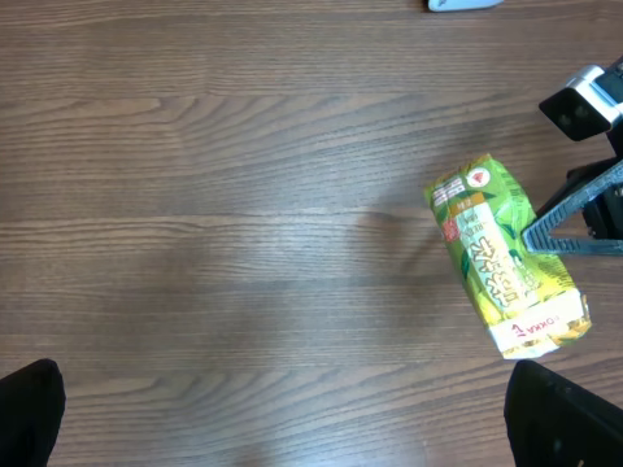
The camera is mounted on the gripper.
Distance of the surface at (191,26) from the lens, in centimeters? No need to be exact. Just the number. 43
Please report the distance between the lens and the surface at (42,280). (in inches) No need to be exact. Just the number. 16
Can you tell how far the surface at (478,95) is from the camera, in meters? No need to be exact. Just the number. 0.47
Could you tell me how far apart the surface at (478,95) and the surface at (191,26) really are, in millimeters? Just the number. 314
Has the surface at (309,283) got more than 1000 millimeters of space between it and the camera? no
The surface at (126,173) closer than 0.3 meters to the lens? no
